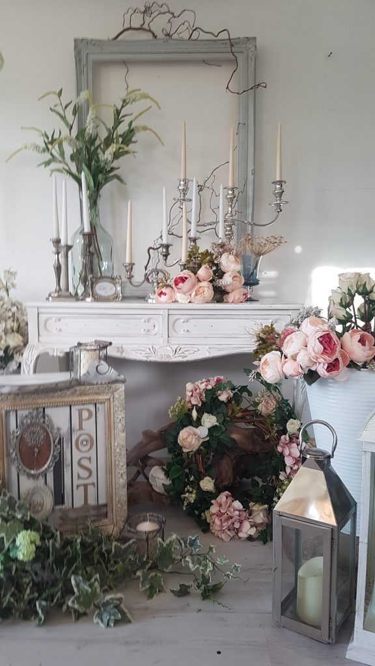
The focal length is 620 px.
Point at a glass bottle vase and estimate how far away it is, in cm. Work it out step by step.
Pixel: (98, 252)
Opposite edges: (78, 298), (98, 199)
Apparent span = sqrt((98 - 78)^2 + (298 - 199)^2) = 101 px
Actual span ≈ 35.4 cm
Depth = focal length * actual span / apparent span = 620 * 35.4 / 101 = 217.3 cm
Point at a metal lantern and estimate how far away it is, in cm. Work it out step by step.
Pixel: (315, 548)
Opposite edges: (311, 636), (317, 420)
Apparent span = sqrt((317 - 311)^2 + (636 - 420)^2) = 216 px
Actual span ≈ 45.3 cm
Depth = focal length * actual span / apparent span = 620 * 45.3 / 216 = 130.0 cm
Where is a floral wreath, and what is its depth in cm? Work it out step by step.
Pixel: (230, 455)
Opposite edges: (221, 538), (245, 370)
Apparent span = sqrt((245 - 221)^2 + (538 - 370)^2) = 170 px
Actual span ≈ 50.9 cm
Depth = focal length * actual span / apparent span = 620 * 50.9 / 170 = 185.6 cm
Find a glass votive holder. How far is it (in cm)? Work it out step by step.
Pixel: (145, 532)
Opposite edges: (144, 512), (148, 560)
Apparent span = sqrt((148 - 144)^2 + (560 - 512)^2) = 48 px
Actual span ≈ 12.2 cm
Depth = focal length * actual span / apparent span = 620 * 12.2 / 48 = 157.6 cm
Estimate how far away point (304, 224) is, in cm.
231.7
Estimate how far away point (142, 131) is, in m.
2.240
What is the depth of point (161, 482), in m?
1.902
